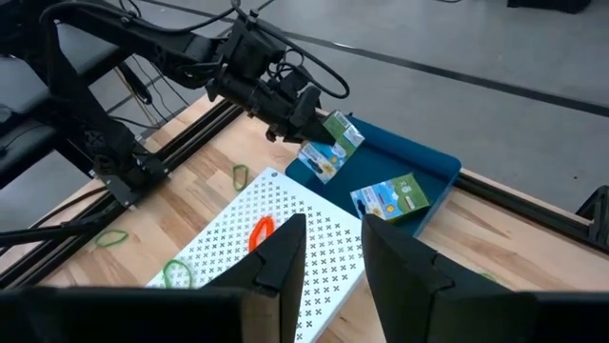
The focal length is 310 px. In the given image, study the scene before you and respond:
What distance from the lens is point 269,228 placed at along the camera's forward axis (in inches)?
16.52

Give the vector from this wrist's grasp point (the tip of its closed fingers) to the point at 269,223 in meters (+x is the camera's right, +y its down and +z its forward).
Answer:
(-0.058, 0.050, 0.315)

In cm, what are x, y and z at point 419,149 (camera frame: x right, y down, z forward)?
(20.6, -4.3, 55.5)

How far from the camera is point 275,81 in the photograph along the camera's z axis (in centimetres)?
49.2

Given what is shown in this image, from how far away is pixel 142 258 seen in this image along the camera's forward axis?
1.990 feet

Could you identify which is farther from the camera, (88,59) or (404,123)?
(404,123)

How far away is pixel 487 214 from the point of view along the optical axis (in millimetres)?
511

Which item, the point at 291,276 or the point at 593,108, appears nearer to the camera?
the point at 291,276

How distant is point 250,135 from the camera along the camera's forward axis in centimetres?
76.7

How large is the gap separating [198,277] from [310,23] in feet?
10.016

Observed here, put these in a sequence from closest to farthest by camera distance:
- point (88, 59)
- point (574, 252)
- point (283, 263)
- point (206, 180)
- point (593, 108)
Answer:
point (283, 263), point (574, 252), point (206, 180), point (88, 59), point (593, 108)

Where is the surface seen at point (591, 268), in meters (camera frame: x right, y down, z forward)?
(0.402, 0.133, 0.431)

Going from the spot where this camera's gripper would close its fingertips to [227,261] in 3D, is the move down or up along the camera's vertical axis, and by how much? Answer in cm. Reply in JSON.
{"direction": "down", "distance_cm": 9.8}

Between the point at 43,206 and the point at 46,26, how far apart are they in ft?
7.106

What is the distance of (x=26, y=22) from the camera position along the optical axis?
1.383 ft

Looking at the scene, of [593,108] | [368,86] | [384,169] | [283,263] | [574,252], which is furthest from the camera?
[368,86]

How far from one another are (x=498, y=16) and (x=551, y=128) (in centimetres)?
126.9

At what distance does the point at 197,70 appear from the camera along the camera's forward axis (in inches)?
17.23

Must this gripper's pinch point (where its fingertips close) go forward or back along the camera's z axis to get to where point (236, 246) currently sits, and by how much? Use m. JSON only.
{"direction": "forward", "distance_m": 0.311}

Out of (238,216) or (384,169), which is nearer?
(238,216)

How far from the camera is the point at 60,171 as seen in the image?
2.259 m

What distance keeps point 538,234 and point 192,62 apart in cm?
57.7

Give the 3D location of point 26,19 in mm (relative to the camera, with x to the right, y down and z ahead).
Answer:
(-378, -209, 419)

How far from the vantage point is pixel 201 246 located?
1.421 ft

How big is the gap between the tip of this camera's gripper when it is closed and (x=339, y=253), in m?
0.285

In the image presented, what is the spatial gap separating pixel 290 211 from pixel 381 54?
7.452 feet

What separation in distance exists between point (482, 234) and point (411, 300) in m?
0.504
